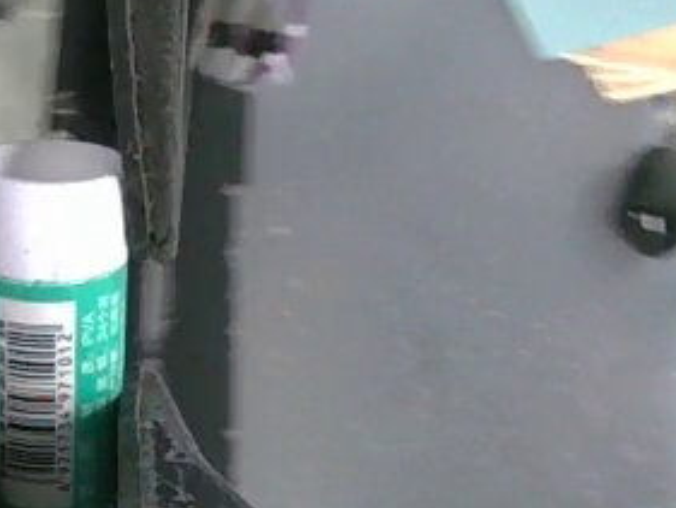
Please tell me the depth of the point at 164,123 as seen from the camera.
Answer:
11.6 centimeters
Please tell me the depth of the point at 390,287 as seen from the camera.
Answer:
66.1 centimeters
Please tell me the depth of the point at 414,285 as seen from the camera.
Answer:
67.2 centimeters
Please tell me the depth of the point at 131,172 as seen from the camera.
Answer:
11.8 centimeters
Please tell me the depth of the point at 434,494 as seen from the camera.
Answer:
62.3 centimeters
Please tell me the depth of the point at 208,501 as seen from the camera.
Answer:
9.4 centimeters
